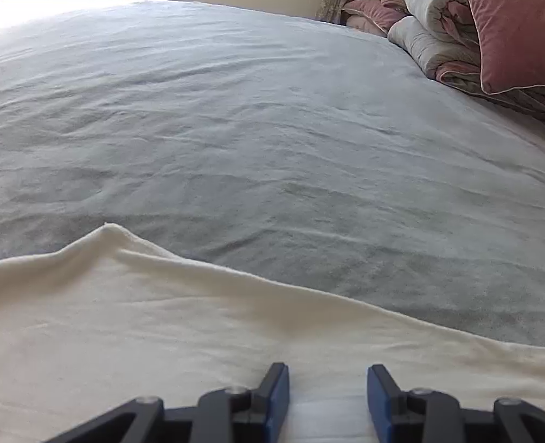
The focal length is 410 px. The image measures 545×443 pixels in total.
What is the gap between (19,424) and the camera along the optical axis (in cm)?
11.5

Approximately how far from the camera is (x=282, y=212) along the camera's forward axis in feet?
0.869

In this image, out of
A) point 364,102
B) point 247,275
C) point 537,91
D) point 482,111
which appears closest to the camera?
point 247,275

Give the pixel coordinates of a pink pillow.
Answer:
[537, 4]

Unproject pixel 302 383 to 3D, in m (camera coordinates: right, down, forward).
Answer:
(0.012, 0.067, 0.160)

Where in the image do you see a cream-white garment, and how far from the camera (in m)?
(114, 329), 0.161 m

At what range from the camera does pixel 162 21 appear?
825mm

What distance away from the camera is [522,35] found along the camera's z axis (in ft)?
2.175

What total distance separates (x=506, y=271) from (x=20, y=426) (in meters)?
0.306

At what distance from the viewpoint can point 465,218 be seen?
322 mm

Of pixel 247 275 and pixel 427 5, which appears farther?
pixel 427 5

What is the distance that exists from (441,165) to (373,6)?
1703 mm

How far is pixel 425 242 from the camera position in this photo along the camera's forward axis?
275mm

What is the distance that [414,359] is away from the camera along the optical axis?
0.180m

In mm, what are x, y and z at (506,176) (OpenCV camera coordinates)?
(281, -63, 436)

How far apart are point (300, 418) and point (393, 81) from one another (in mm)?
703

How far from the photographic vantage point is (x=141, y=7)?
1030 mm

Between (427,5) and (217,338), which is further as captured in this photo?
(427,5)

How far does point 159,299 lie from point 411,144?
0.354 m

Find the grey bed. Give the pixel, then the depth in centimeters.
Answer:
[222, 140], 34.3 centimeters
